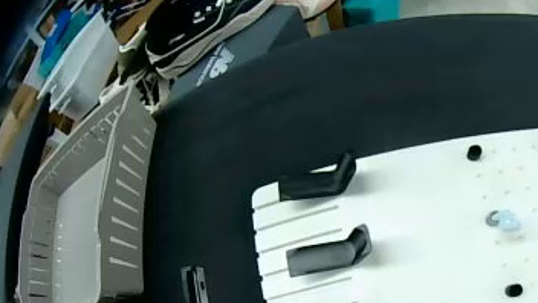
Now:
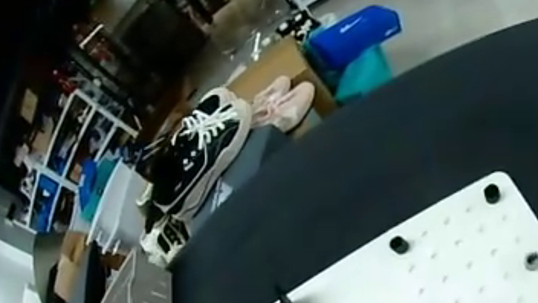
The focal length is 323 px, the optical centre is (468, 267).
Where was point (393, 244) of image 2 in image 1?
[471, 149]
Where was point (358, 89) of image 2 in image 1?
[369, 6]
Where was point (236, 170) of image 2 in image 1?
[242, 40]
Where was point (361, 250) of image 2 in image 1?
[431, 145]
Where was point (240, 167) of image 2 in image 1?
[248, 39]
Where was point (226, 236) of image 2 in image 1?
[253, 93]
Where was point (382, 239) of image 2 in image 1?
[456, 143]
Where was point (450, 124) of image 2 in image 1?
[523, 75]
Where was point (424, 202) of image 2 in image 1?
[492, 127]
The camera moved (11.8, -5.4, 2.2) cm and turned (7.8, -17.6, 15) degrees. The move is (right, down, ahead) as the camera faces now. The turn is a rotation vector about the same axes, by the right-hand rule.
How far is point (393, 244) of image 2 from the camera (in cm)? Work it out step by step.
Match in image 1: (471, 149)
Lens distortion: too large to triangulate
Depth ≈ 23.9 cm
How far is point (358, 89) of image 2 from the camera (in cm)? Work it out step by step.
Match in image 1: (369, 6)
Lens distortion: too large to triangulate
Depth ≈ 94.1 cm
